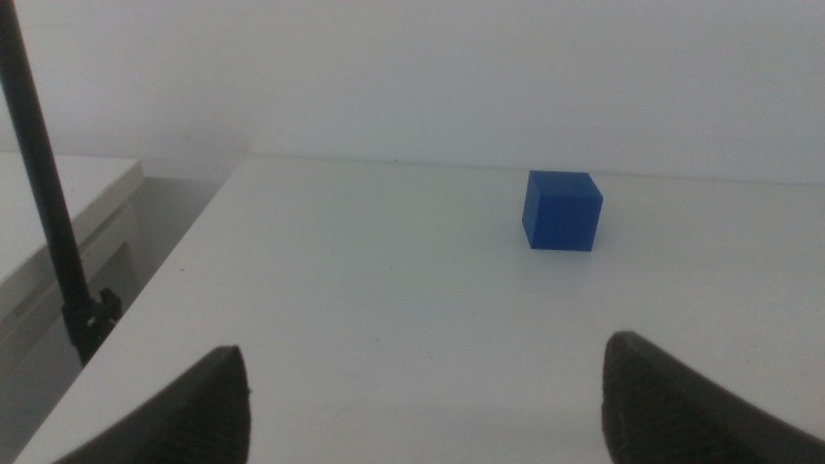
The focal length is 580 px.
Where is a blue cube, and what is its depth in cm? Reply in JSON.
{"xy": [562, 201], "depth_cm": 46.3}
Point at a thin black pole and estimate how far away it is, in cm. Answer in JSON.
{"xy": [90, 316], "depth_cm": 48.1}
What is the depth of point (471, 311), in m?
0.41
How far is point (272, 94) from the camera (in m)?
0.62
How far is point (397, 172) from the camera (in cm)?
62.8
